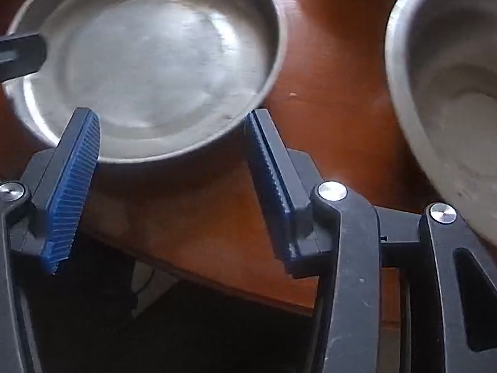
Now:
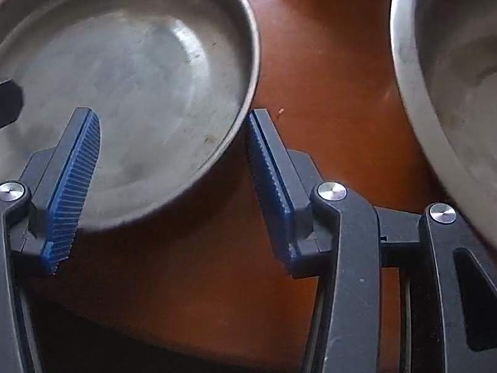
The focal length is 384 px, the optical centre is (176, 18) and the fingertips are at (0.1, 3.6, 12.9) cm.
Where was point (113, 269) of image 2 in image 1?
[135, 204]
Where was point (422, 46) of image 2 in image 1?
[412, 63]
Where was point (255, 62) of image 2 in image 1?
[277, 61]
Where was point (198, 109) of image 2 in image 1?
[222, 91]
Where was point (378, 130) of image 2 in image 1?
[370, 125]
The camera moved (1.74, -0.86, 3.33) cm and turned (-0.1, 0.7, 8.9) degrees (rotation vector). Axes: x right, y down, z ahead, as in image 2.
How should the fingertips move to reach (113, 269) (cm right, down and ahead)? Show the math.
Match in image 1: (135, 204)
Lens distortion: too large to triangulate
Depth ≈ 11.1 cm
Right of the camera ≈ -2.2 cm
Down from the camera ≈ 8.7 cm
From the fingertips = (right, down, depth) - fingertips = (-2.2, 8.7, 11.1) - (0.1, 3.6, 12.9) = (-2.3, 5.1, -1.8) cm
Would closing now pinch that exact spot? no
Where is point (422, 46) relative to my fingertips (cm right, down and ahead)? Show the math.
Match in image 1: (412, 63)
Lens distortion: too large to triangulate
Depth ≈ 11.5 cm
Right of the camera ≈ 8.7 cm
Down from the camera ≈ 1.0 cm
From the fingertips = (right, down, depth) - fingertips = (8.7, 1.0, 11.5) - (0.1, 3.6, 12.9) = (8.6, -2.6, -1.4) cm
Would closing now pinch that exact spot? no
